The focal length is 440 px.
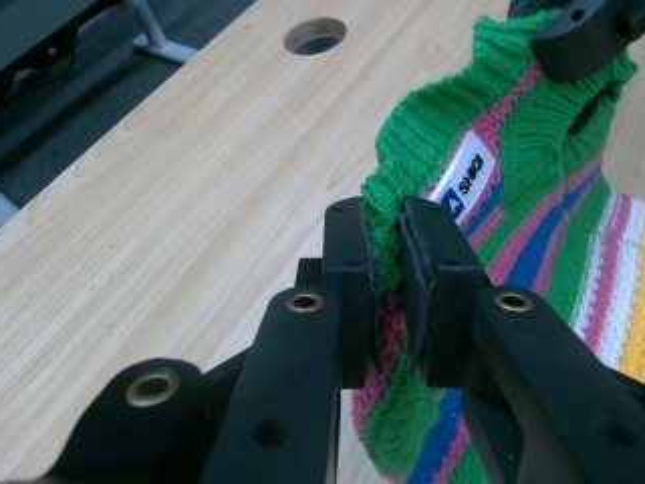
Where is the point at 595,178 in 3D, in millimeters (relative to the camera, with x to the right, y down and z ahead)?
(127, -30, 194)

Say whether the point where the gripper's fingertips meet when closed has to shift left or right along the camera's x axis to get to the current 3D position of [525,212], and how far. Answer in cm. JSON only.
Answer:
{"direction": "right", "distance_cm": 5.6}

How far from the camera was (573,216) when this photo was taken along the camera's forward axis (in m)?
0.19

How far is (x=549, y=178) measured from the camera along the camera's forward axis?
0.15 m

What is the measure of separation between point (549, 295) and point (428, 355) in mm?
131

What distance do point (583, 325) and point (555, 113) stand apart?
92 millimetres

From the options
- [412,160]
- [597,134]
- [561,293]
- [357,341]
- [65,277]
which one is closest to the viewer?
[357,341]

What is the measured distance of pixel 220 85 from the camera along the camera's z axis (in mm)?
330

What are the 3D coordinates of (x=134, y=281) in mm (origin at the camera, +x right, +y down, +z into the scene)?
(-103, 22, 247)

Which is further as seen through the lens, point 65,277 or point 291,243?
point 65,277

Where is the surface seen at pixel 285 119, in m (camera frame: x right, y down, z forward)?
(-0.024, -0.081, 0.293)

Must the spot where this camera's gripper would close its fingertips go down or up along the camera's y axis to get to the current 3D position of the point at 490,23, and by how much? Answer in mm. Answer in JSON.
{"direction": "up", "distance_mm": 69}

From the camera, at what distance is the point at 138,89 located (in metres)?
1.54

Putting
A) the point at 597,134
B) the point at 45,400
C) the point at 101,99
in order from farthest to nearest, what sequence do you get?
the point at 101,99 → the point at 45,400 → the point at 597,134

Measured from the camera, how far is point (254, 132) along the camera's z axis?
292 millimetres

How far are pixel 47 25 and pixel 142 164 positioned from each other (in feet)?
5.13

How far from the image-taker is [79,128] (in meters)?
1.49

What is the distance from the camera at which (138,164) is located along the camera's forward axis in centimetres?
30.1

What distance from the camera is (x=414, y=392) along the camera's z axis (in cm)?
9.3

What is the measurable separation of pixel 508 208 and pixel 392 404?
84mm

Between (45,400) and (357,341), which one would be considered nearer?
(357,341)

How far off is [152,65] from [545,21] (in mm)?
1732

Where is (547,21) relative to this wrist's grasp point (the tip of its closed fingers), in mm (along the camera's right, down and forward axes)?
(43, -67, 1)

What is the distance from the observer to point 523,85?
0.12 meters

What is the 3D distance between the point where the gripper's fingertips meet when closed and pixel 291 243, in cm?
12.9

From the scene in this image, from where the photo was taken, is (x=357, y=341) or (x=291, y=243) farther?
(x=291, y=243)

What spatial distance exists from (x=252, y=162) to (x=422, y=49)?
0.14 m
